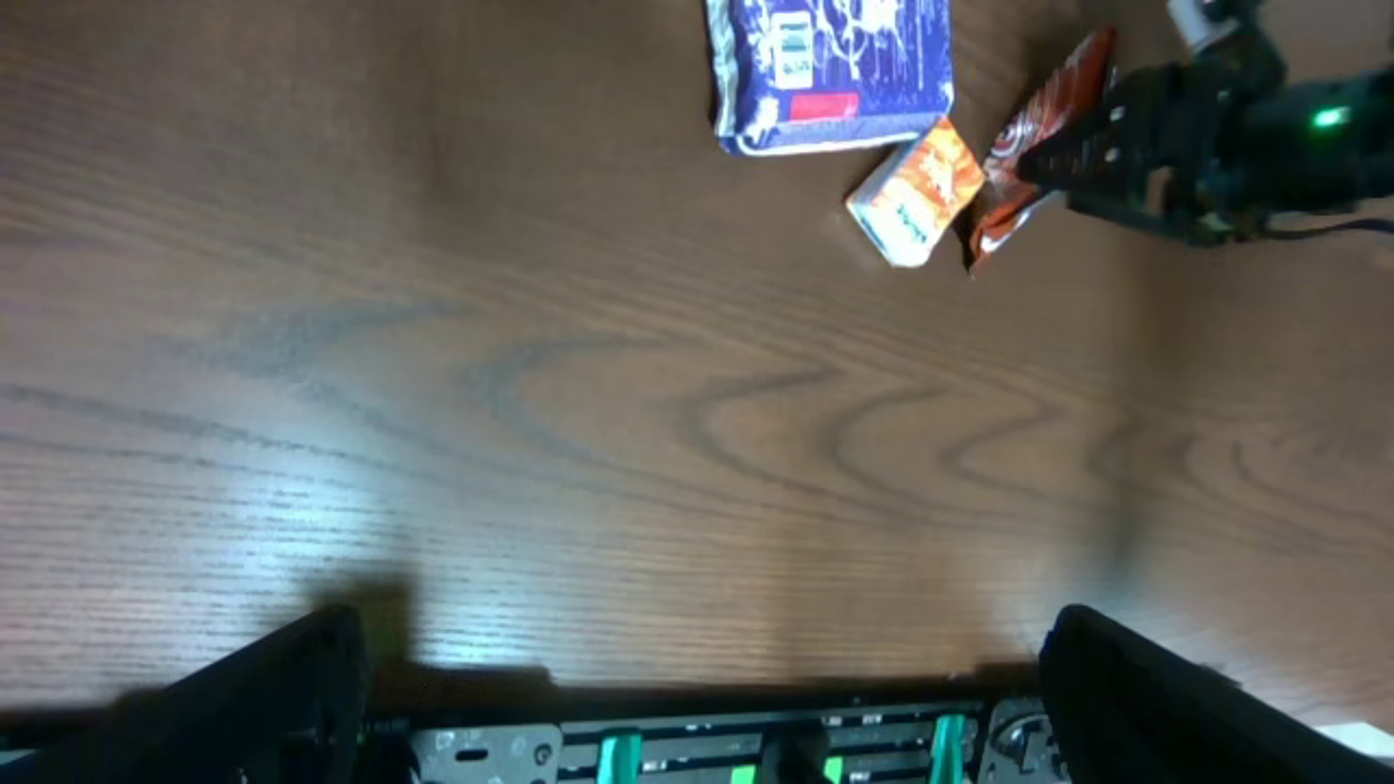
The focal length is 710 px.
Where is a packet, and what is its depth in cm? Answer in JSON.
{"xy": [835, 66], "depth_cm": 34.7}
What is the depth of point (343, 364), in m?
0.33
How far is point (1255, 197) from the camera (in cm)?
33.1
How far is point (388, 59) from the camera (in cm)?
31.7
